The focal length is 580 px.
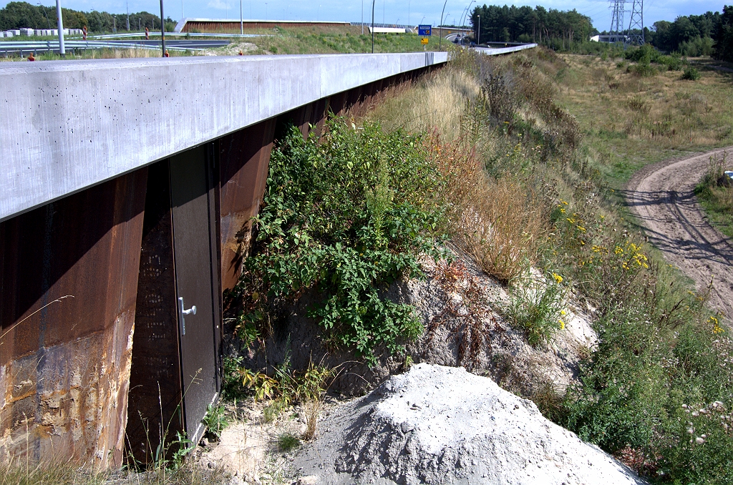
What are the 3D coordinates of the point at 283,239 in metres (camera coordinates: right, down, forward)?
(-0.73, -0.03, 5.12)

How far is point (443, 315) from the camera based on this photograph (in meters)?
5.03

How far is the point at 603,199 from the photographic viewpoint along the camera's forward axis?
13406 mm

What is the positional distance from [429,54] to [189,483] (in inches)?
663

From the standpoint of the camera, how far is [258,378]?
4738 mm

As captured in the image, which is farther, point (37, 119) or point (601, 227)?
point (601, 227)

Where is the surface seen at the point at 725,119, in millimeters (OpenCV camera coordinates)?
(18574, -6389, 29969)

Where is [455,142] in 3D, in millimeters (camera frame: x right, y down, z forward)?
(1233, -1382, 8016)

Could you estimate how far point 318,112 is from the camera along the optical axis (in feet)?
24.0

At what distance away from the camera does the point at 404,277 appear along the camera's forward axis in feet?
16.6

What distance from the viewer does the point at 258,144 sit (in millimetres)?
5273

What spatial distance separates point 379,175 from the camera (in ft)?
17.9

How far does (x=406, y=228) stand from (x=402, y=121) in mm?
4047

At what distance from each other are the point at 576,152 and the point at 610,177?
2333 mm

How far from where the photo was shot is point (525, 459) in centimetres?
347

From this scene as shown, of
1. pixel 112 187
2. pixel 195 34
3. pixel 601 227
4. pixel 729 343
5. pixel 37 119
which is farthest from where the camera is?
pixel 195 34

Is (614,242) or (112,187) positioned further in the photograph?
(614,242)

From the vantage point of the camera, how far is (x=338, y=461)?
12.2ft

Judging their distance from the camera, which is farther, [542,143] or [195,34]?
[195,34]

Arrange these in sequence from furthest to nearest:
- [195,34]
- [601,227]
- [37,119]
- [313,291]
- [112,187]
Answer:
[195,34] > [601,227] > [313,291] > [112,187] > [37,119]

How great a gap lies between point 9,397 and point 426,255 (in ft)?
11.4

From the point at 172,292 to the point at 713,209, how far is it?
17273mm

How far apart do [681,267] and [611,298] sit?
7.18 metres
